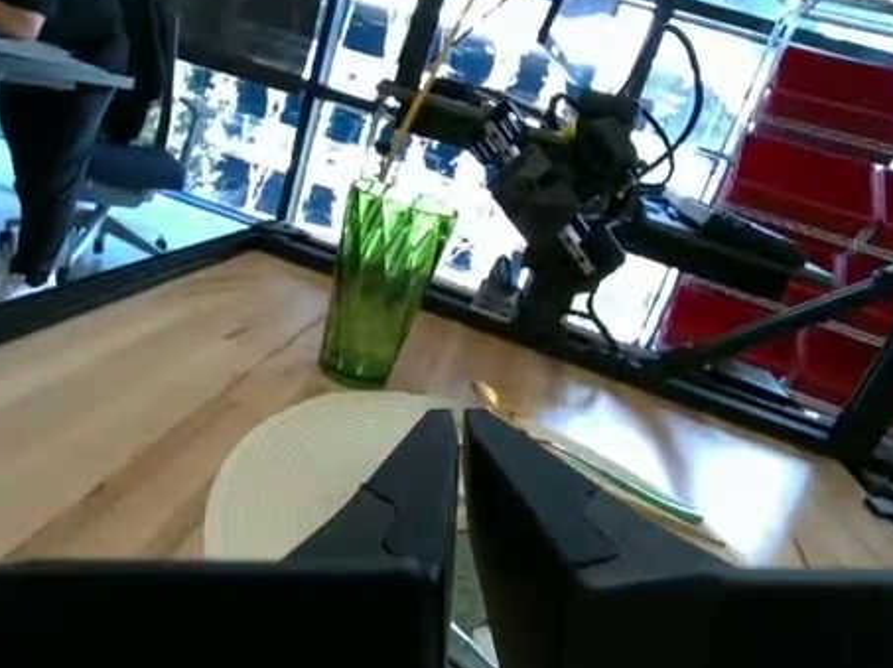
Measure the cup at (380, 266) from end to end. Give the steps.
Physical size: about 15.9 cm
Edge pixels: (339, 382), (403, 202)
Size in the image = sqrt((403 - 339)^2 + (382 - 202)^2) = 191 px
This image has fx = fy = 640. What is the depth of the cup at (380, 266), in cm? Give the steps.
Distance = focal length * physical size / size in the image = 640 * 15.9 / 191 = 53.3 cm
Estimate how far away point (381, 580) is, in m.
0.035
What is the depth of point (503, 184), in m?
0.572
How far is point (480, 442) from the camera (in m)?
0.092
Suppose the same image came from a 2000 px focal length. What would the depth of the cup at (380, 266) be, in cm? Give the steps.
Distance = focal length * physical size / size in the image = 2000 * 15.9 / 191 = 166.5 cm
